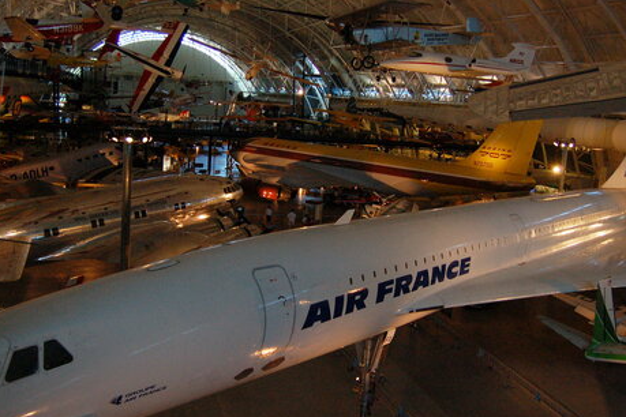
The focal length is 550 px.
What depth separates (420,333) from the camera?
16.4m

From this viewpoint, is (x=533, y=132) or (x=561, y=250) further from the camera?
(x=533, y=132)

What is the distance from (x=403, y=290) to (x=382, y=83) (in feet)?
187

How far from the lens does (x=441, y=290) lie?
40.9 feet

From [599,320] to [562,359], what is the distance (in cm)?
217

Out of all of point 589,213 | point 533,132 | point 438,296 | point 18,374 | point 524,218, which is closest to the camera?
point 18,374

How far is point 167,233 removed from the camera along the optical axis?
19.7 metres

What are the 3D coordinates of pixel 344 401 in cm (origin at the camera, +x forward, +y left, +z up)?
(1239, -70, -425)

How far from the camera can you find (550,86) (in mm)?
10922

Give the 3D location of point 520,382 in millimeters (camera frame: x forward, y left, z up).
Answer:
(13408, -4987, -4175)

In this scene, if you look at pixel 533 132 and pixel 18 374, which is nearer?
pixel 18 374

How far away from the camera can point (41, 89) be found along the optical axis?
1916 inches

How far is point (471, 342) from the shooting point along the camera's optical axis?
15.8 m

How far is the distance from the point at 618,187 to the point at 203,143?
4420cm

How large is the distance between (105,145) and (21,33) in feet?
26.7

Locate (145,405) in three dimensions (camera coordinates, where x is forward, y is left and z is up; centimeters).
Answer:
(774, 230, -270)

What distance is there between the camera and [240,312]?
859 cm

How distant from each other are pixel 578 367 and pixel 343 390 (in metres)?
6.50

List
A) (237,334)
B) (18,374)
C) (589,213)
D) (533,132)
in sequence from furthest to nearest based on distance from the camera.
(533,132), (589,213), (237,334), (18,374)

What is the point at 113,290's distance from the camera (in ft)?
26.5

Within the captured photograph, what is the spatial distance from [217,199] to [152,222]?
343 centimetres

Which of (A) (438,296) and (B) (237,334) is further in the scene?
(A) (438,296)

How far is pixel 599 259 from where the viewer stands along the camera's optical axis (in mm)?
16849
